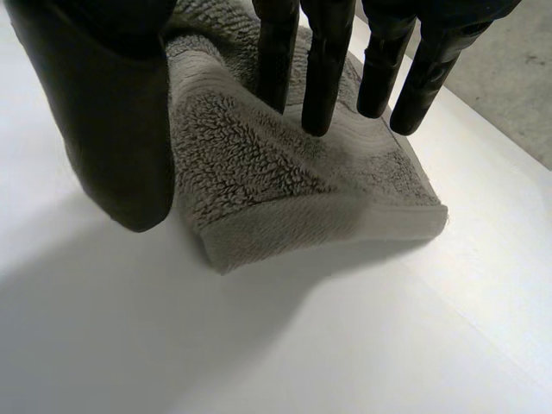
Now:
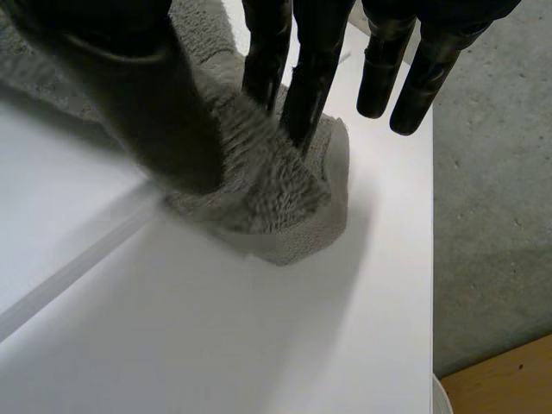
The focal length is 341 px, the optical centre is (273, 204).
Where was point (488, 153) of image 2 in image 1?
out of view
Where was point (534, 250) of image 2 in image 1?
out of view
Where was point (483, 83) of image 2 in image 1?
out of view
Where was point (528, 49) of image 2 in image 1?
out of view
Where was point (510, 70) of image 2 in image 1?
out of view
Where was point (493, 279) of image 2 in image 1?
out of view
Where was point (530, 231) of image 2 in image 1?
out of view
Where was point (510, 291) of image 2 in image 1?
out of view
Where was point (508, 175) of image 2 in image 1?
out of view
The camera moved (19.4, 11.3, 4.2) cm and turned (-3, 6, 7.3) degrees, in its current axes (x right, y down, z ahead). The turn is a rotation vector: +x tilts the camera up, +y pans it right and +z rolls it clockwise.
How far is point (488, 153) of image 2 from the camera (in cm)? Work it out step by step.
In image 1: out of view, so can't triangulate
Estimated depth ≈ 61.4 cm
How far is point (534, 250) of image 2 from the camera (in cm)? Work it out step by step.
In image 1: out of view, so can't triangulate
Estimated depth ≈ 67.5 cm
